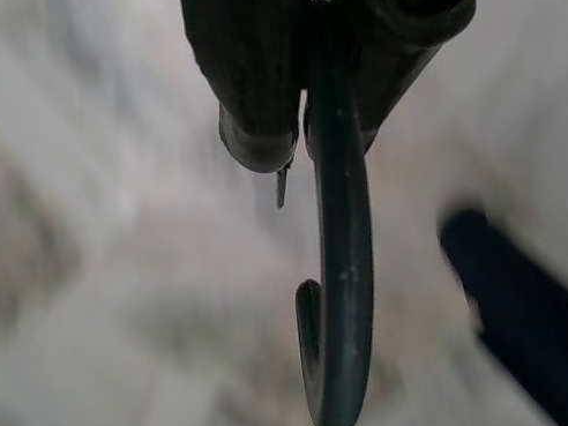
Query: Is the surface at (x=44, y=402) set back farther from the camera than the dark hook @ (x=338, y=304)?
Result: Yes
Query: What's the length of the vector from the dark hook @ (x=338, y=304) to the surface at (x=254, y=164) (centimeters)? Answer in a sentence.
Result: That's roughly 5 centimetres.
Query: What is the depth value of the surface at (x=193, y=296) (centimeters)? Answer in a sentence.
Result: It's roughly 83 centimetres from the lens.
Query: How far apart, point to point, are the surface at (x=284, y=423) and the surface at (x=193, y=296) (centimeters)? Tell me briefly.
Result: Roughly 34 centimetres.
